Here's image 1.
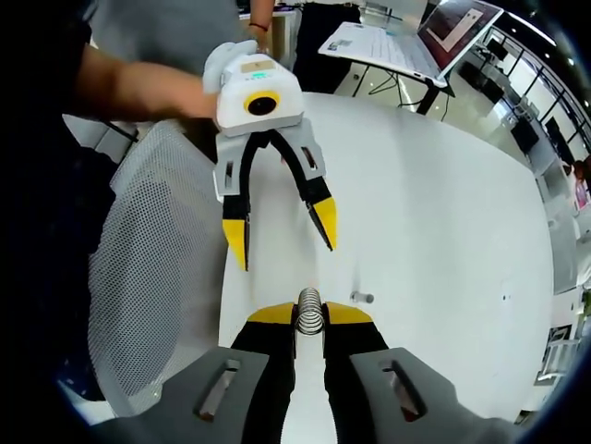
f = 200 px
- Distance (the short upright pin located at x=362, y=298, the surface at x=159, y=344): 28.3 centimetres
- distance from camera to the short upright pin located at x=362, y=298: 21.3 centimetres
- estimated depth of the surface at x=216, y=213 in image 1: 29.0 centimetres
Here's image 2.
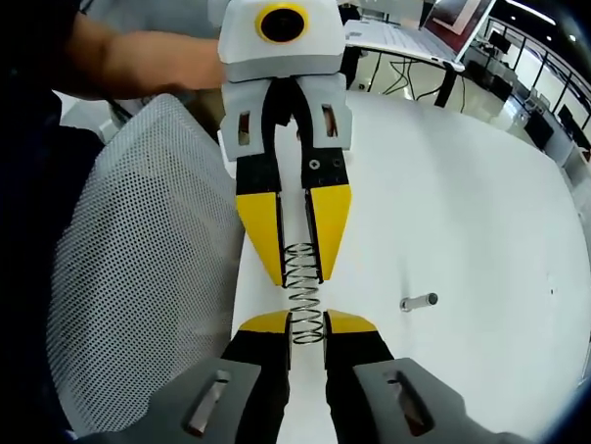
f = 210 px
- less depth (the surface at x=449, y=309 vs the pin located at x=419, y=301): the pin located at x=419, y=301
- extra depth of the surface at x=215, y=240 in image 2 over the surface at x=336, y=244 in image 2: 13.2 centimetres
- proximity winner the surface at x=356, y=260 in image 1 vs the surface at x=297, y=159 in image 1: the surface at x=297, y=159 in image 1
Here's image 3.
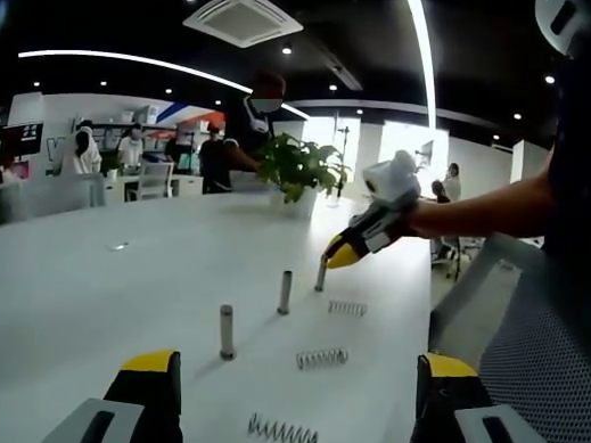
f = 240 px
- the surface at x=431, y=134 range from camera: 421.4 centimetres
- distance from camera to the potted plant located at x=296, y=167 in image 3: 87.7 centimetres
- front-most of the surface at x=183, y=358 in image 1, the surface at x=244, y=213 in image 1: the surface at x=244, y=213 in image 1
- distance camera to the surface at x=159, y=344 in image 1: 17.2 centimetres
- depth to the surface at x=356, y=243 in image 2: 23.5 centimetres
